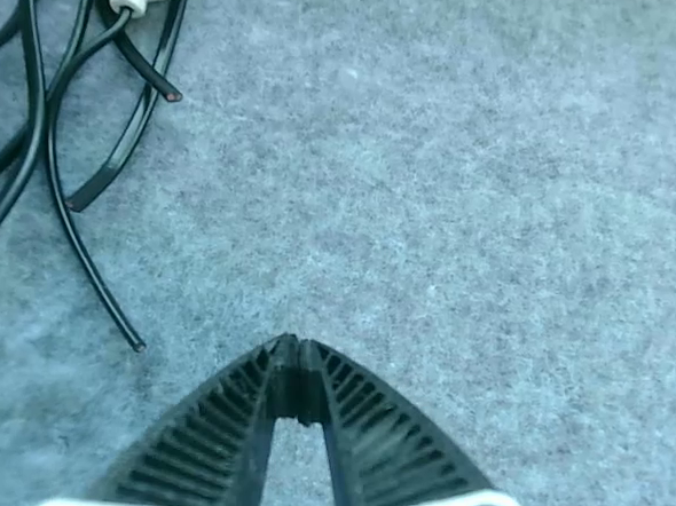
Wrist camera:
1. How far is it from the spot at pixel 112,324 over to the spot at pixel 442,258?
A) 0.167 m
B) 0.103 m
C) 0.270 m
B
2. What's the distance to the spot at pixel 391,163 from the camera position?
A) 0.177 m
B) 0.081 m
A
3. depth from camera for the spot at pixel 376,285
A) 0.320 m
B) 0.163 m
B
